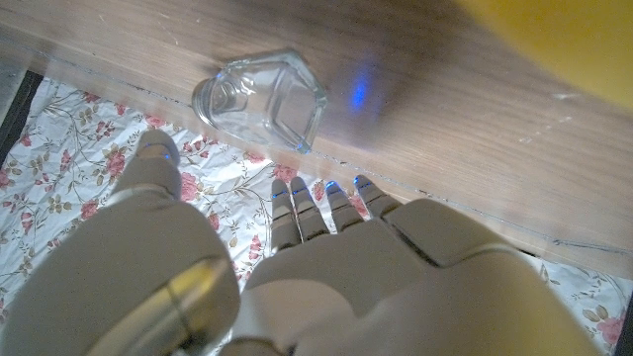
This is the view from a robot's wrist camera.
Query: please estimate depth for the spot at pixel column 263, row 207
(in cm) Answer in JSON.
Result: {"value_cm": 55.1}
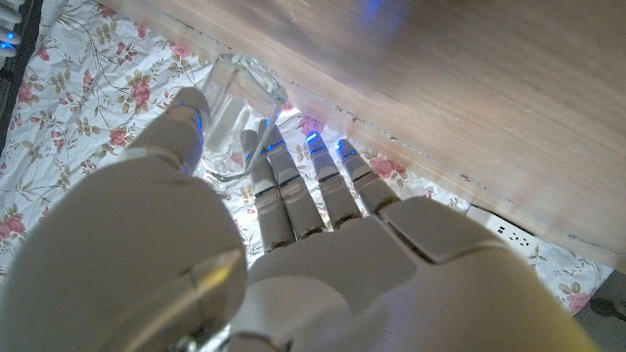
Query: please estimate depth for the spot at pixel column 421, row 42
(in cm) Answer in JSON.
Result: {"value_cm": 9.5}
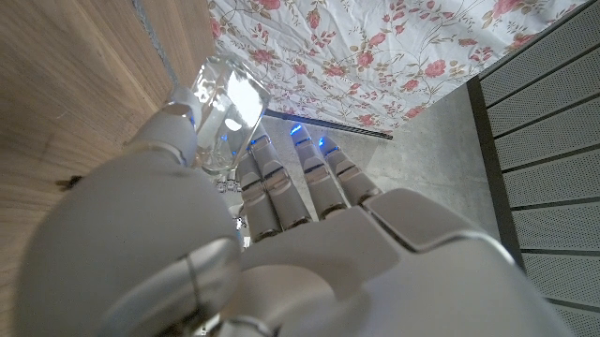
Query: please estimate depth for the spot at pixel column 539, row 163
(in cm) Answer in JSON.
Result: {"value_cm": 106.4}
